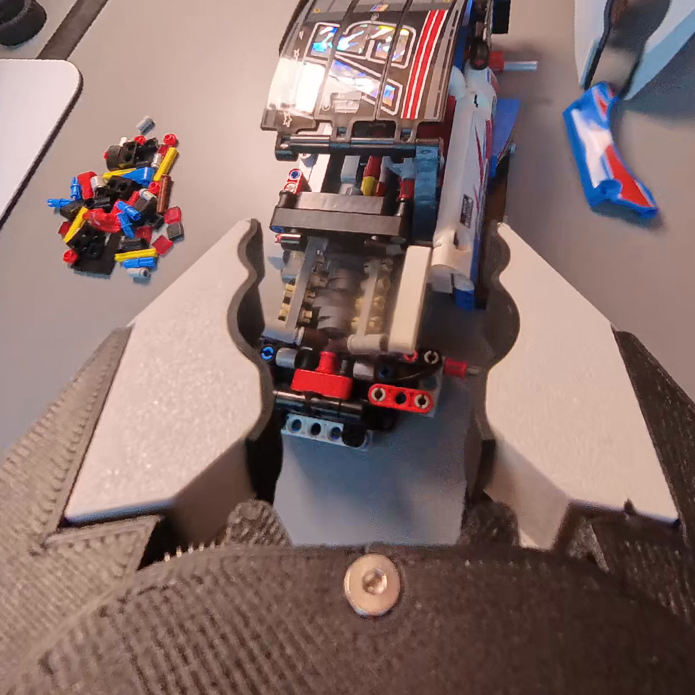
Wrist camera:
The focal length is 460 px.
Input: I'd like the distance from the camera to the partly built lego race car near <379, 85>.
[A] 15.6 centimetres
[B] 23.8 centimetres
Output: [A] 15.6 centimetres
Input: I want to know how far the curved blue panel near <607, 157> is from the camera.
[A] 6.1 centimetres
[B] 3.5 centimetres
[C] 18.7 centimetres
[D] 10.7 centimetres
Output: [C] 18.7 centimetres
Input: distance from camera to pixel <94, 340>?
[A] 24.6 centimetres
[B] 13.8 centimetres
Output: [A] 24.6 centimetres
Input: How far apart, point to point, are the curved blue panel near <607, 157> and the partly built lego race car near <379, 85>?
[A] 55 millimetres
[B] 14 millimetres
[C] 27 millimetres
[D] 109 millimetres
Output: [D] 109 millimetres
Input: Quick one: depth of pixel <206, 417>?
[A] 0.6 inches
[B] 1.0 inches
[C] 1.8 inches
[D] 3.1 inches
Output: [D] 3.1 inches
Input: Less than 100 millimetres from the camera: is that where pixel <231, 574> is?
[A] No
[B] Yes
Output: [B] Yes
